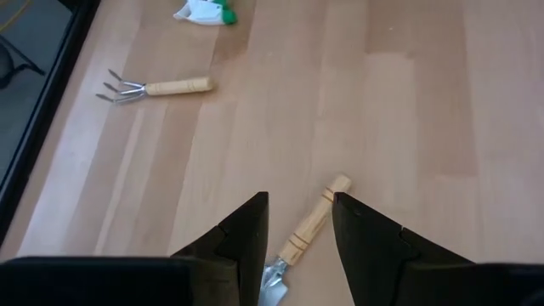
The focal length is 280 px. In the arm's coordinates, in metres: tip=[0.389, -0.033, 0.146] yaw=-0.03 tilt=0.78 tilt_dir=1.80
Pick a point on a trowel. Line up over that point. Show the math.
Trowel: pixel (307, 238)
Spot straight below the gripper: (328, 241)
Offset right in the picture: about -0.019 m
Offset up in the picture: about 0.003 m
Picture right, in the arm's axes = (cos(yaw), sin(yaw)) = (cos(-0.03), sin(-0.03)) = (1.000, -0.030)
Picture up, in the arm's axes = (-sin(yaw), cos(yaw)) = (0.030, 1.000)
Move = offset right * picture right + offset up * picture up = -0.019 * (1.000, -0.030) + 0.003 * (0.030, 1.000) = (-0.019, 0.004) m
Goal = tip + move = (0.389, -0.033) + (-0.019, 0.004) = (0.370, -0.029) m
Distance to move = sqrt((-0.019)^2 + 0.004^2) = 0.019 m
Lined up to begin with (within 0.02 m)? 0.019 < 0.02, so yes
